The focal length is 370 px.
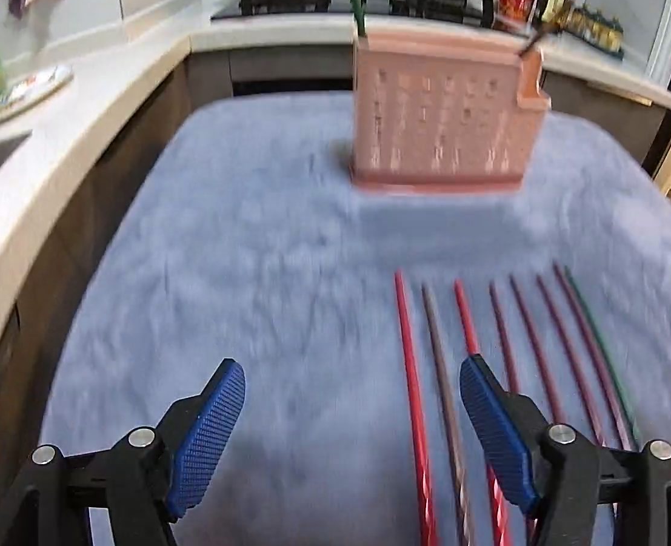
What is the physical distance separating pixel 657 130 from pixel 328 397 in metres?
1.253

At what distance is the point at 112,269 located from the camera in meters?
0.285

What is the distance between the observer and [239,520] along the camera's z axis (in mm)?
169

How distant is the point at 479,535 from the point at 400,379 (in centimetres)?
11.2

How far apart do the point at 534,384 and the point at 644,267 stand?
0.207 m

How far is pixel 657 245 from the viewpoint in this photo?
0.306 meters

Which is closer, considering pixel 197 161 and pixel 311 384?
pixel 311 384

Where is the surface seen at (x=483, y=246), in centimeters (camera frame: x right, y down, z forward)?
(12.7, -2.2, 30.3)

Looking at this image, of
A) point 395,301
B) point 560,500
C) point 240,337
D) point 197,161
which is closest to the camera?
point 560,500

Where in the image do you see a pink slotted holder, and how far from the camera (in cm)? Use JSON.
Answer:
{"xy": [439, 128], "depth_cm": 29.8}

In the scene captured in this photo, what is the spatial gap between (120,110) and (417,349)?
44.6 centimetres

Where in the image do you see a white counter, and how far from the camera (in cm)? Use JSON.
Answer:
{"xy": [63, 122], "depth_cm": 33.8}

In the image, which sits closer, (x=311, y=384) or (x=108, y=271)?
(x=311, y=384)

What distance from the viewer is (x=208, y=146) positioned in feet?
1.351

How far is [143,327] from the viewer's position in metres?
0.250

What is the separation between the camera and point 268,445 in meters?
0.200

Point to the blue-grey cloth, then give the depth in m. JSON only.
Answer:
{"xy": [257, 262], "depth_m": 0.292}

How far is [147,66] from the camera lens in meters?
0.449

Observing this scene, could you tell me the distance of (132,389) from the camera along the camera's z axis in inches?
8.55

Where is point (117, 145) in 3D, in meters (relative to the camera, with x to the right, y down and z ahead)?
(-0.283, -0.162, 0.403)
